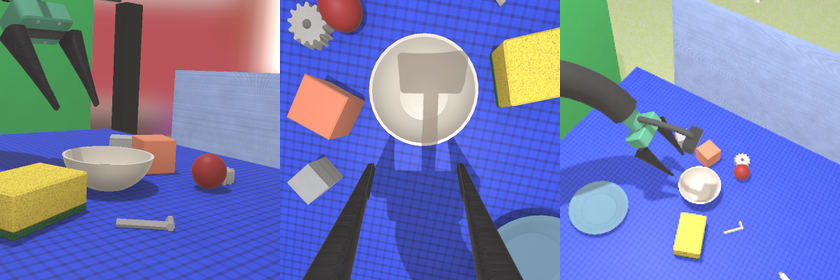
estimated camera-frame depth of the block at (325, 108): 16.7cm.
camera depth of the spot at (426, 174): 22.1cm.
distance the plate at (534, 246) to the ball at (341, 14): 35.0cm.
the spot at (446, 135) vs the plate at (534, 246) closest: The spot at (446, 135).
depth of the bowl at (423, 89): 20.3cm.
